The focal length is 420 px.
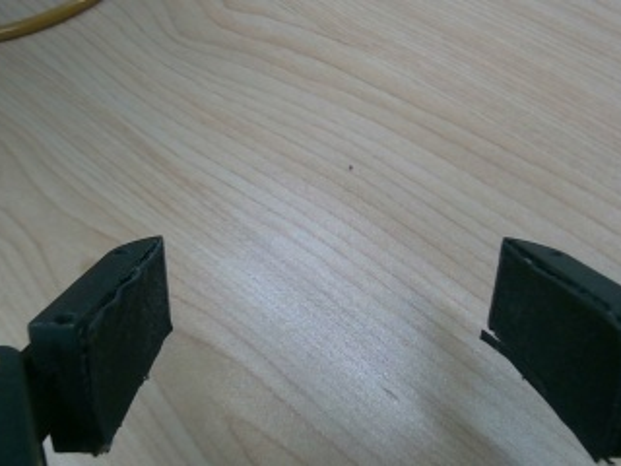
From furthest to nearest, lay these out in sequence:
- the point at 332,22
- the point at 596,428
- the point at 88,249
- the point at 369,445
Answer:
the point at 332,22 > the point at 88,249 > the point at 369,445 > the point at 596,428

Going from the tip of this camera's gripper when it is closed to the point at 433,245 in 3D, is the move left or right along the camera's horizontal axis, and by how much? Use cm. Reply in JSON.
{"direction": "right", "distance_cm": 3.5}

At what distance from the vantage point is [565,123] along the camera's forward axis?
0.511ft

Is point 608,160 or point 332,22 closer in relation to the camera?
point 608,160

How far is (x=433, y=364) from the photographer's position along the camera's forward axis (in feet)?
0.39

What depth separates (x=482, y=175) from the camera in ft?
0.48

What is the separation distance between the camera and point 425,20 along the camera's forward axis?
0.18 metres

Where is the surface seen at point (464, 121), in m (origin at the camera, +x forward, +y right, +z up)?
(0.157, 0.056, 0.041)

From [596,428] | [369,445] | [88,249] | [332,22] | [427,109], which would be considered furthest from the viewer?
[332,22]

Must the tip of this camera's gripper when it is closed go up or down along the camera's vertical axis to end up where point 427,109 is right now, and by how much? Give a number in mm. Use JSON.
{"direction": "up", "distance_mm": 52}

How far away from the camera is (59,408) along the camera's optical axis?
0.205ft

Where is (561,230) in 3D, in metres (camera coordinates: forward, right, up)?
(0.137, 0.080, 0.001)

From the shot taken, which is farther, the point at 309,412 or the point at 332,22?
the point at 332,22

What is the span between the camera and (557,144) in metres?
0.15

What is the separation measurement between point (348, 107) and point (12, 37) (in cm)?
15.1

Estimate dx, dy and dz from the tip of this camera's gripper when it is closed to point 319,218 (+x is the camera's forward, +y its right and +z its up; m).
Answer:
(0.027, -0.001, 0.011)

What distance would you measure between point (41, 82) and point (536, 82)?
0.20 metres

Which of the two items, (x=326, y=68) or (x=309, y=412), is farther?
(x=326, y=68)

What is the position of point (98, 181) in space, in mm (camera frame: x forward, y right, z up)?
(146, -75, 18)

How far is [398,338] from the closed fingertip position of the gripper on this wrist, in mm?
33

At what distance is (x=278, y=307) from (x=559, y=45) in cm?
15.4

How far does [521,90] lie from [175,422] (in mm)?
165

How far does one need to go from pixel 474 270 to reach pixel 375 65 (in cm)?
9.0

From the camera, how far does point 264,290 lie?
0.13 m

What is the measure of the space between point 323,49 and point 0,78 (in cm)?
13.4

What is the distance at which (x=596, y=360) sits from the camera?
2.68 inches

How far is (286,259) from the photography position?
133mm
